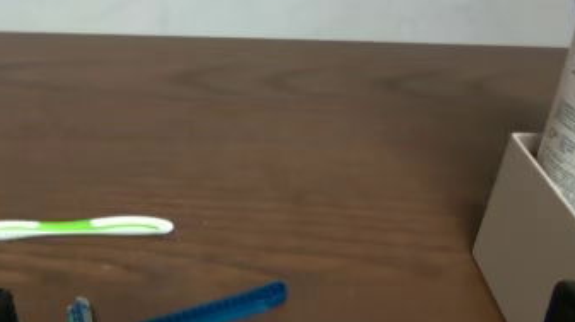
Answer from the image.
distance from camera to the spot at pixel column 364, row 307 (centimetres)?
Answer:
32.1 centimetres
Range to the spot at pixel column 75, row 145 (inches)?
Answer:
16.7 inches
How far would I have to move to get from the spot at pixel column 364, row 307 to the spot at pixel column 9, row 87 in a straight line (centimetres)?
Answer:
36.7 centimetres
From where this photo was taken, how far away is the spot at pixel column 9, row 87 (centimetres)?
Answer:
48.5 centimetres
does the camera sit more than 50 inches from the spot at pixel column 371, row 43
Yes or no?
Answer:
no
